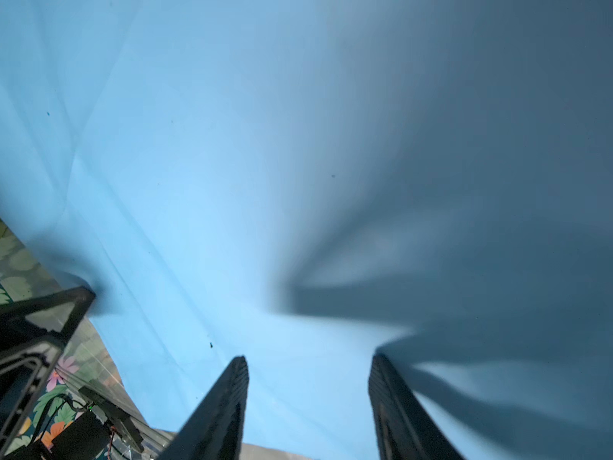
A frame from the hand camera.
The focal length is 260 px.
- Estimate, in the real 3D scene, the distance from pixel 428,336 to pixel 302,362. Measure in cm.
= 6.2
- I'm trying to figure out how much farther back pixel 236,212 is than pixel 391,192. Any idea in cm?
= 2.9
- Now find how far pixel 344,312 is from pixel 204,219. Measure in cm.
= 6.4
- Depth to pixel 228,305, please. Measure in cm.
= 12.5
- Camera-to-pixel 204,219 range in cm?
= 10.3
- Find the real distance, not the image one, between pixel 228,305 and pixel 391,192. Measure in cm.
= 9.4
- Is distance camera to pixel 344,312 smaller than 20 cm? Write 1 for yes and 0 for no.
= 1
